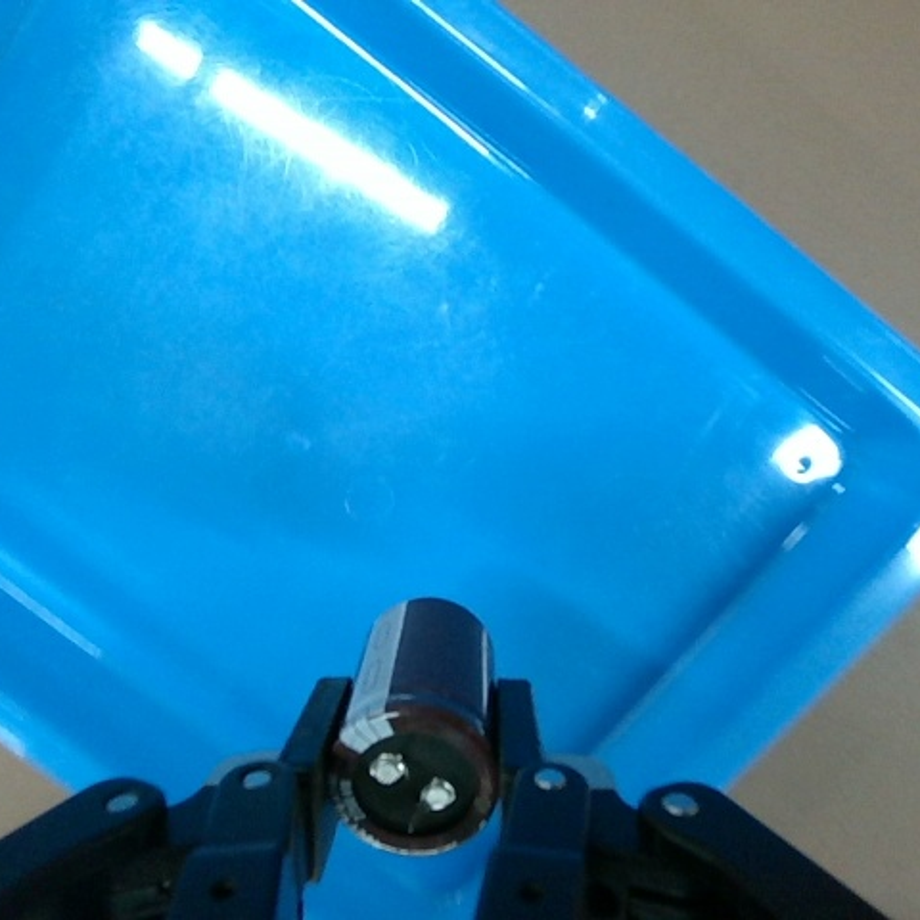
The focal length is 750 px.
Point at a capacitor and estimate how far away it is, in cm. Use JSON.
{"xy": [416, 781], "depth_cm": 13.4}
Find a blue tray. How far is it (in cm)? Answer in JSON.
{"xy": [276, 321], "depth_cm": 23.4}
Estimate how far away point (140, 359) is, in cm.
23.9
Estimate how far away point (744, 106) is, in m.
0.213
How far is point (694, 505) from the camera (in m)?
0.236
